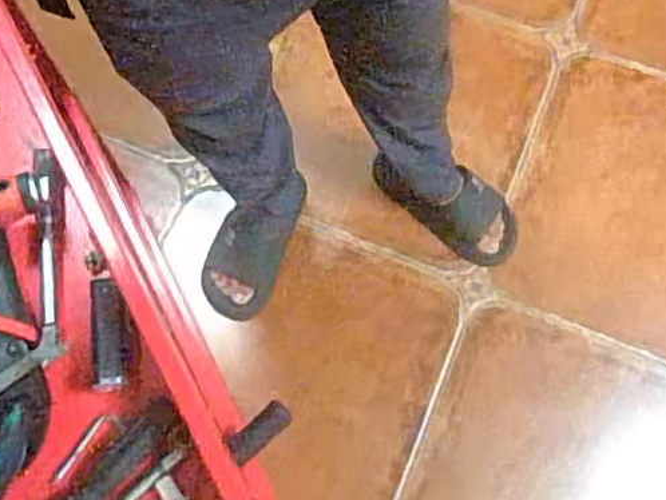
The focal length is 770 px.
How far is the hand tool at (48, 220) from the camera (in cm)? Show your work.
Opposite edges: (42, 148), (40, 359)
True size parallel to the image plane ≈ 14.4 cm
Size in pixels = √((42 − 40)² + (359 − 148)²) = 211 px
Distance = focal length × true size / size in pixels = 770 × 14.4 / 211 = 52.5 cm
